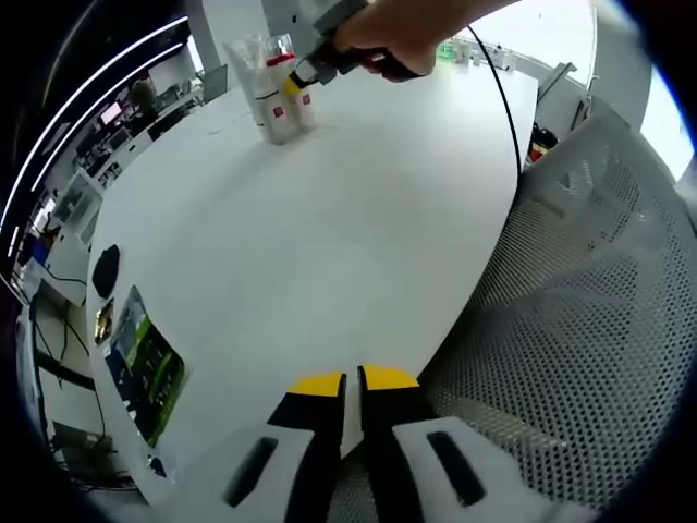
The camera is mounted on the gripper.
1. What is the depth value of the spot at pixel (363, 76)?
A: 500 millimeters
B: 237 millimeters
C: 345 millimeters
A
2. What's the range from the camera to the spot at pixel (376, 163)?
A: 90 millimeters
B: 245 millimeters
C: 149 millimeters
B
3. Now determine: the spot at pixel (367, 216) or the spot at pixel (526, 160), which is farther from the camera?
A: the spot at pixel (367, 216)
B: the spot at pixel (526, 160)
B
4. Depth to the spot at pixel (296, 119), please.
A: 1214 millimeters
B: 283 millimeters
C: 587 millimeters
B
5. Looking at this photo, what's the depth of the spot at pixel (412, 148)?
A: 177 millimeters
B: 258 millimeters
B
